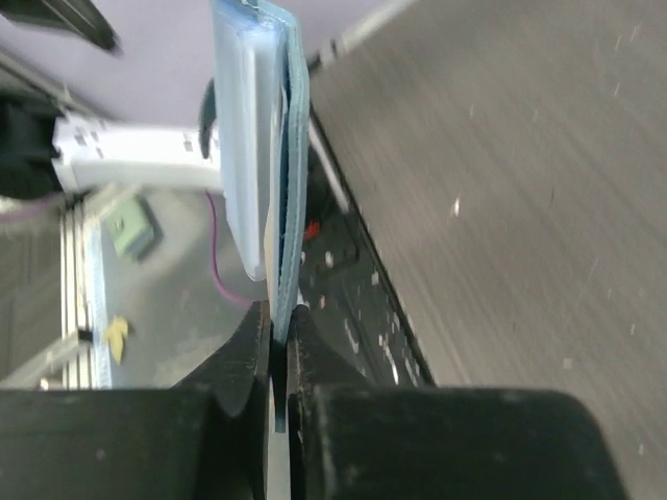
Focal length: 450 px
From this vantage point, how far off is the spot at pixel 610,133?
46.6 centimeters
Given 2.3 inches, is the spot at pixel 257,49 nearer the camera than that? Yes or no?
No
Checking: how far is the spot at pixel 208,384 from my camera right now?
7.6 centimeters
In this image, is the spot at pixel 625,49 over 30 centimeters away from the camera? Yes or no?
Yes
